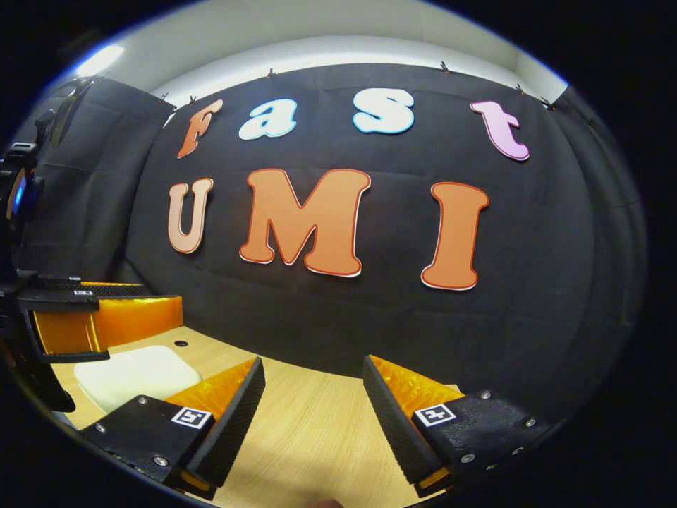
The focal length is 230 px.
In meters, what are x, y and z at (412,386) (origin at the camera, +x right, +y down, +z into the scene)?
(0.041, 0.077, 0.096)

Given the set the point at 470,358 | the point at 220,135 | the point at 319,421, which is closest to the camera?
the point at 319,421

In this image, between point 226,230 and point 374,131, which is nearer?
point 374,131

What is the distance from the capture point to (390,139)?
21.45 inches

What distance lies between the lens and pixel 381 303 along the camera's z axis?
1.878ft

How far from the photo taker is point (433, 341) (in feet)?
1.823

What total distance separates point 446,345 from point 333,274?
15.82 inches

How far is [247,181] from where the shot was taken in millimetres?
629

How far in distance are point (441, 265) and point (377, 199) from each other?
0.805 ft

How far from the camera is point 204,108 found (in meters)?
0.744

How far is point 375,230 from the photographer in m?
0.557

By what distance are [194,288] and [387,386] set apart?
0.811m

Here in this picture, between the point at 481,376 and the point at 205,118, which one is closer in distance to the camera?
the point at 481,376

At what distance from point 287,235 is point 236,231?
0.176 meters

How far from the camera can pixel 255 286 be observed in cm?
64.2

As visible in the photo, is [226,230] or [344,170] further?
[226,230]

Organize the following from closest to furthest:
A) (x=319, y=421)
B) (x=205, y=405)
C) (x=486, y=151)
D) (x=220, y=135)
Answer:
(x=205, y=405) < (x=319, y=421) < (x=486, y=151) < (x=220, y=135)

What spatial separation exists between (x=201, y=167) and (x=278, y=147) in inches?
13.29

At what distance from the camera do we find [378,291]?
570 mm

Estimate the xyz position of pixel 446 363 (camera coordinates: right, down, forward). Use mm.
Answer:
(336, 365, 555)

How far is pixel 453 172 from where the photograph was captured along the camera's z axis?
1.676 ft

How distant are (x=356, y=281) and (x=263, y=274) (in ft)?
0.878

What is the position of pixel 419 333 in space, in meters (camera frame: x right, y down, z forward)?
(0.226, 0.241, 0.562)
